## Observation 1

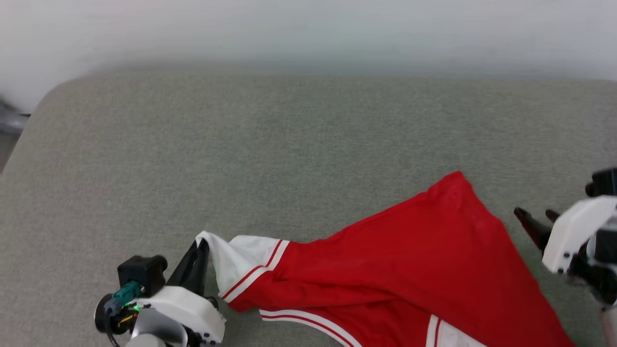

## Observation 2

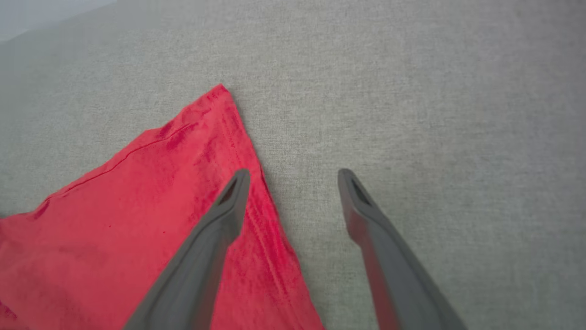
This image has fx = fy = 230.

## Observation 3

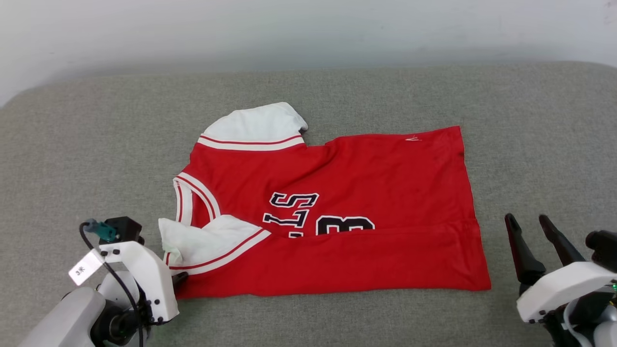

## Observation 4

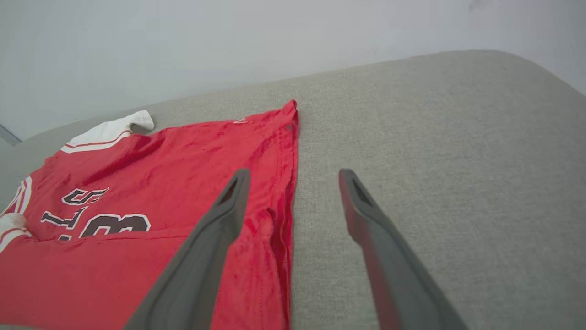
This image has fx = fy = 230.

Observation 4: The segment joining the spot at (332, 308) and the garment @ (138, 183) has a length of 241 mm.
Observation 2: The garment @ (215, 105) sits 184 mm from the camera.
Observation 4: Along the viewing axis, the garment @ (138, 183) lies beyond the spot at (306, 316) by 108 mm.
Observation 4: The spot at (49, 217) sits 246 mm from the camera.
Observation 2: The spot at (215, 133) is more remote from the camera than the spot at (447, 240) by 47 mm.
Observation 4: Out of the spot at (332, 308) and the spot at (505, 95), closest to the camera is the spot at (332, 308).
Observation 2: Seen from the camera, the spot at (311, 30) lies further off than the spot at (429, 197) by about 60 mm.
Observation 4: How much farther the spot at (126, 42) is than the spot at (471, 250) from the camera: 364 mm.
